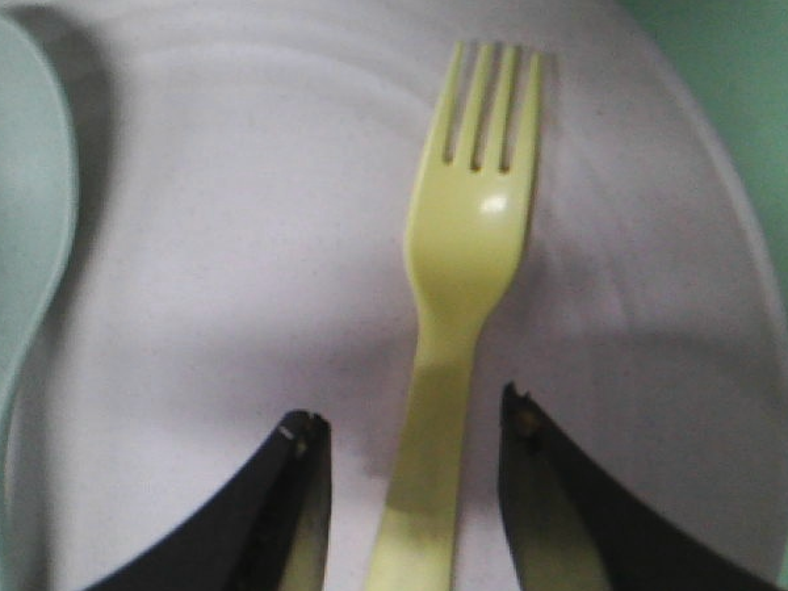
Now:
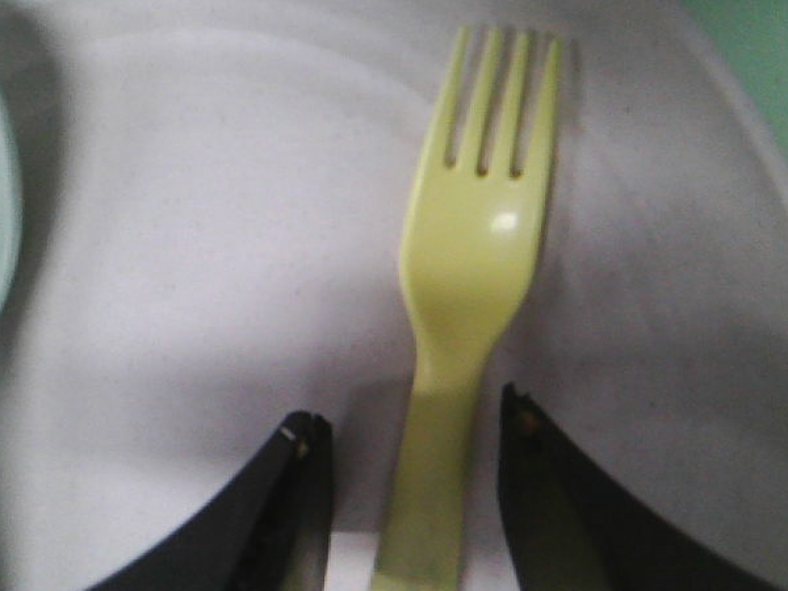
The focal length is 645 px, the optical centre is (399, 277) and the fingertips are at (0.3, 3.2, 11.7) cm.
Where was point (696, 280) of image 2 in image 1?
[662, 263]
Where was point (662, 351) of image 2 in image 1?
[634, 327]
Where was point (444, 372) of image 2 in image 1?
[443, 344]
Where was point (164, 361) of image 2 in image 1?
[197, 334]
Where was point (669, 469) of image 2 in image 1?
[640, 430]
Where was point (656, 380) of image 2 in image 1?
[629, 352]
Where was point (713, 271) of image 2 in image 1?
[676, 255]
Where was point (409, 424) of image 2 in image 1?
[411, 393]
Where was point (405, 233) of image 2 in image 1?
[409, 221]
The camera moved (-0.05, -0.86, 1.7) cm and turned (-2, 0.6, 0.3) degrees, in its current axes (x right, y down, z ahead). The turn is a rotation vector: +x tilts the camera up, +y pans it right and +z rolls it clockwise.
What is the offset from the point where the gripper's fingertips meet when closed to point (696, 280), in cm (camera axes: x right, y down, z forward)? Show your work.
Match in image 1: (662, 263)
Lens distortion: small
Corrected for the turn = (662, 263) rotated by (2, -0.6, -0.3) degrees = (654, 239)
Shift in x = 654 - 696 = -42 px
Pixels from centre = 654 - 399 = 255 px
Depth = (focal length * move right - pixels from centre * move ahead) / shift = (645 * (-0.05) - 255 * 1.7) / (-42) = (-32.25 - 433.5) / (-42) = -465.75 / (-42) = 11.1 cm
Right of the camera = (x - centre x) * depth / focal length = (696 - 399) * 11.1 / 645 = 5.1 cm
Down from the camera = (y - centre y) * depth / focal length = (280 - 277) * 11.1 / 645 = 0.1 cm
From the fingertips = (right, down, depth) - fingertips = (5.1, 0.1, 11.1) - (0.3, 3.2, 11.7) = (4.8, -3.1, -0.6) cm
If I closed now, would that point be between the fingertips? no
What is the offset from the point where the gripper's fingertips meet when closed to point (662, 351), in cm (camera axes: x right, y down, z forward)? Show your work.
Match in image 1: (634, 327)
Lens distortion: small
Corrected for the turn = (634, 327) rotated by (2, -0.6, -0.3) degrees = (626, 303)
Shift in y = 303 - 351 = -48 px
Pixels from centre = 303 - 277 = 26 px
Depth = (focal length * move down - pixels from centre * move ahead) / shift = (645 * (-0.86) - 26 * 1.7) / (-48) = (-554.7 - 44.2) / (-48) = -598.9 / (-48) = 12.5 cm
Right of the camera = (x - centre x) * depth / focal length = (662 - 399) * 12.5 / 645 = 5.1 cm
Down from the camera = (y - centre y) * depth / focal length = (351 - 277) * 12.5 / 645 = 1.4 cm
From the fingertips = (right, down, depth) - fingertips = (5.1, 1.4, 12.5) - (0.3, 3.2, 11.7) = (4.8, -1.8, 0.8) cm
If I closed now, would that point be between the fingertips? maybe
